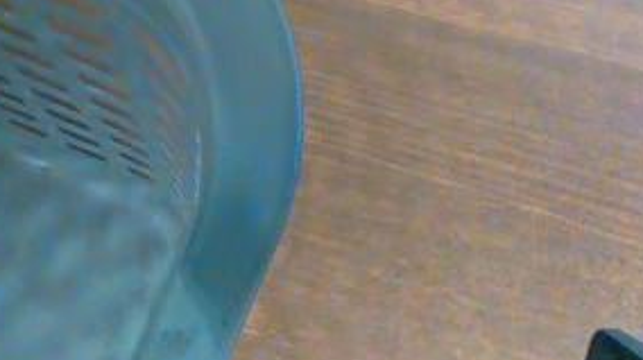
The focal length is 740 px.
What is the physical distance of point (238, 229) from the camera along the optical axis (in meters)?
0.140

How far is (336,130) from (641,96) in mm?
181

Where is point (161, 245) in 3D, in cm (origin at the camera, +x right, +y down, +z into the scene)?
(-8.7, 3.5, 39.2)

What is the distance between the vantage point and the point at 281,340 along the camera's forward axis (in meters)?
0.414

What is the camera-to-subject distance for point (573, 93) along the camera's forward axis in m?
0.455

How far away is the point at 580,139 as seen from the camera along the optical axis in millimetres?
449

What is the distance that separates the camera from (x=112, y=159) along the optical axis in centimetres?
38.2

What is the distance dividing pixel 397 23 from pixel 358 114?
0.210 ft

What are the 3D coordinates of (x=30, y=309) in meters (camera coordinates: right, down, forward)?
(-0.156, 0.069, 0.383)

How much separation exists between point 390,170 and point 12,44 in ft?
0.799

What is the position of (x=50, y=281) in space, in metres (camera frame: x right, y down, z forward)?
(-0.146, 0.055, 0.387)

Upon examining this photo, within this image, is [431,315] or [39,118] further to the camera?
[431,315]

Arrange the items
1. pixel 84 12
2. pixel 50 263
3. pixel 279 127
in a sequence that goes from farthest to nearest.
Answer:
pixel 50 263 → pixel 84 12 → pixel 279 127

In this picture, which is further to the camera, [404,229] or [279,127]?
[404,229]

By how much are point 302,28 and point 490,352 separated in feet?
0.707

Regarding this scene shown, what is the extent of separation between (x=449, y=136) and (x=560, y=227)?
79 millimetres

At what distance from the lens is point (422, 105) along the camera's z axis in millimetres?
449

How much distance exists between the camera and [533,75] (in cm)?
45.6

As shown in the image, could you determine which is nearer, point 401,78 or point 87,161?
point 87,161

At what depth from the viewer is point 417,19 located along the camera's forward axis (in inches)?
18.15

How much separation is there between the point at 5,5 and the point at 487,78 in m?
0.309

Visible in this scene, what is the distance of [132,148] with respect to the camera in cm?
33.6

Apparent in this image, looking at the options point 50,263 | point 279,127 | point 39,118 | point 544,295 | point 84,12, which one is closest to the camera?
point 279,127
